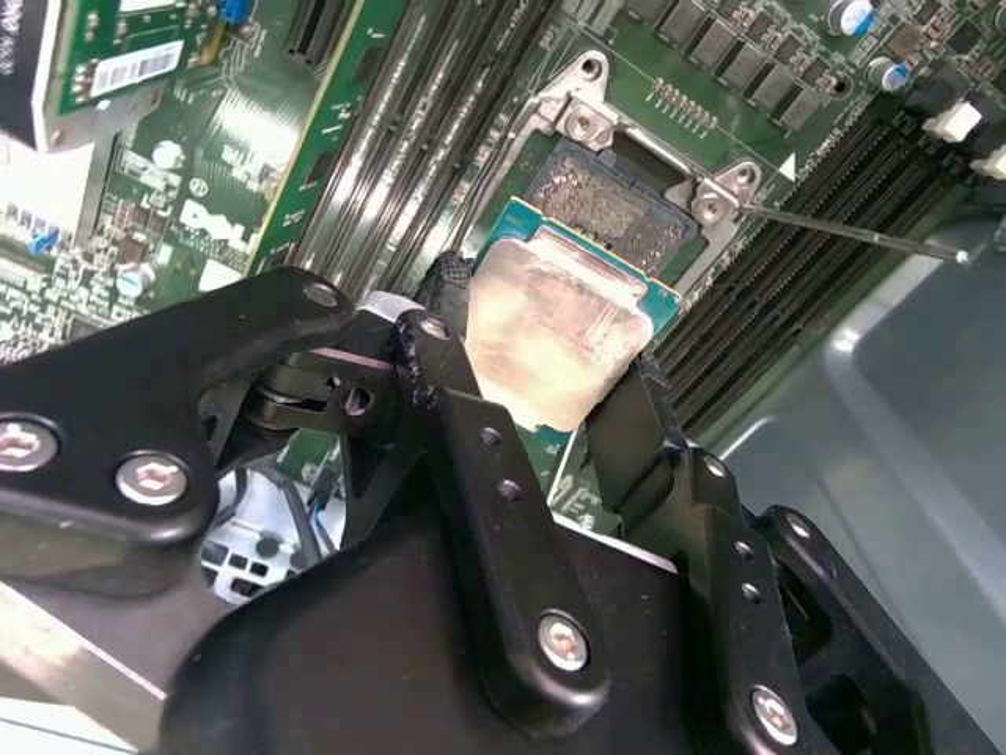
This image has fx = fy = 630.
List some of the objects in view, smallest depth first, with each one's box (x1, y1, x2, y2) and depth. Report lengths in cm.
1. green RAM module: [250, 0, 409, 272], 14.3 cm
2. green motherboard: [0, 0, 1006, 433], 17.6 cm

